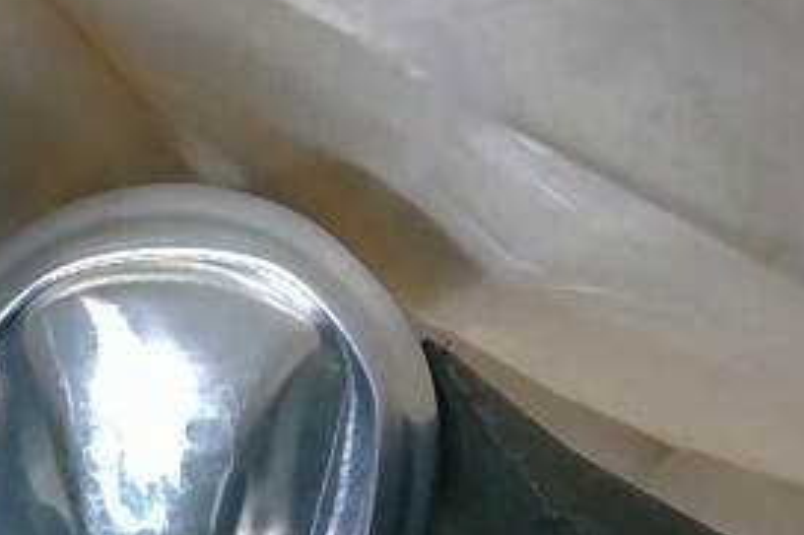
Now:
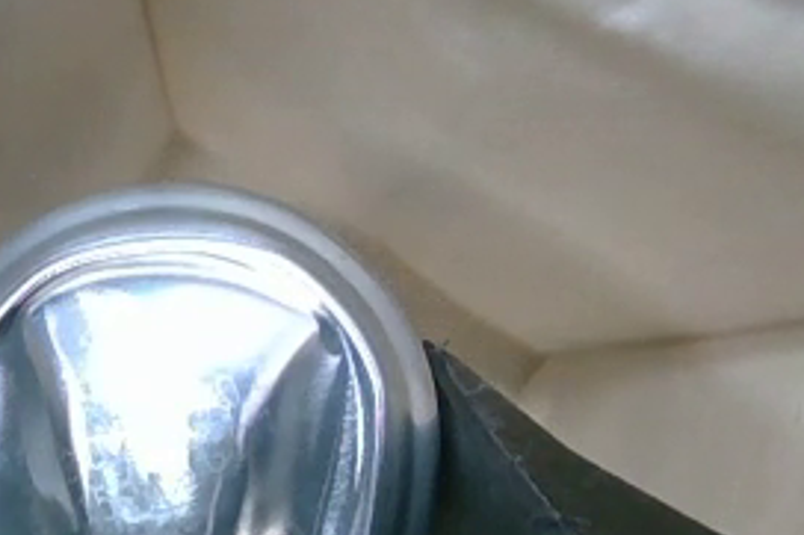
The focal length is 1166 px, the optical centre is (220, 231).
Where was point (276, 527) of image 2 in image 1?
moved
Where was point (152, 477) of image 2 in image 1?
moved
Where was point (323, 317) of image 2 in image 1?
moved
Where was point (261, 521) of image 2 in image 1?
moved
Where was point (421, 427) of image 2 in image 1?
on the gripper
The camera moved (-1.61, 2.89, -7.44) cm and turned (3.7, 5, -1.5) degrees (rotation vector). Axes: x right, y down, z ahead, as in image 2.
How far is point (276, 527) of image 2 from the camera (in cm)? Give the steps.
Same point in image 1: it moved, so can't triangulate
Depth: about 11.8 cm
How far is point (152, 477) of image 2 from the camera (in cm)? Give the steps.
Same point in image 1: it moved, so can't triangulate
Depth: about 11.9 cm
